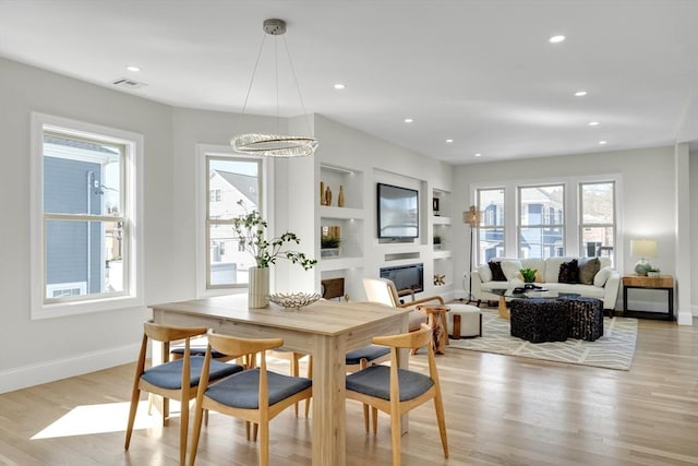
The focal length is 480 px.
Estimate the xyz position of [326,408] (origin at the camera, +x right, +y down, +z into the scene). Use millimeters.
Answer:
(-115, 903, 2451)

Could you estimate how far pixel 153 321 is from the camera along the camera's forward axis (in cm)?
335

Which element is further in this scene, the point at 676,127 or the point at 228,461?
the point at 676,127

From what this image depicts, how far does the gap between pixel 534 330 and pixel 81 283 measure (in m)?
5.03

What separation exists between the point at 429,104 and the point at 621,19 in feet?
7.64

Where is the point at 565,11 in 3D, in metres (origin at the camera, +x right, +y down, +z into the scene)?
(1.44, -1.47, 3.17)

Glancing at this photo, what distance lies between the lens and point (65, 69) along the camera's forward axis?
4281 millimetres

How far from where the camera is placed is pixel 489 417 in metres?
3.41

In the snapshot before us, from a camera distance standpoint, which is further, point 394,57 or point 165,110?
point 165,110

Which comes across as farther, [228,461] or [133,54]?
[133,54]

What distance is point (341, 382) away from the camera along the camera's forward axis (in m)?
2.51

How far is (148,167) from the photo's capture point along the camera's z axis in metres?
5.18

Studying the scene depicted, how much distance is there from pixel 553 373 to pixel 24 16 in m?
5.16

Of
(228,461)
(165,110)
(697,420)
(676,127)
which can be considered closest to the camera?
(228,461)

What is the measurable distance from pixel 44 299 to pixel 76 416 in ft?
4.68

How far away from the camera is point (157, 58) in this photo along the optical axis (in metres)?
4.02

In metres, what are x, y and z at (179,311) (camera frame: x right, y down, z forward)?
(-1.12, 0.52, 3.14)

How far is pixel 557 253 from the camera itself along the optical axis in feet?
29.1

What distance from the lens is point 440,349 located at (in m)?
5.21

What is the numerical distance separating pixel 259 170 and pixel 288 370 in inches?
98.8

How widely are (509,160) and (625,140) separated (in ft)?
7.11

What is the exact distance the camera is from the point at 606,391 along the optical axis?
4.00 m

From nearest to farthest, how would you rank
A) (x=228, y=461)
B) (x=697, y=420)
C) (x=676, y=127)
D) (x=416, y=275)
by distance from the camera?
1. (x=228, y=461)
2. (x=697, y=420)
3. (x=676, y=127)
4. (x=416, y=275)
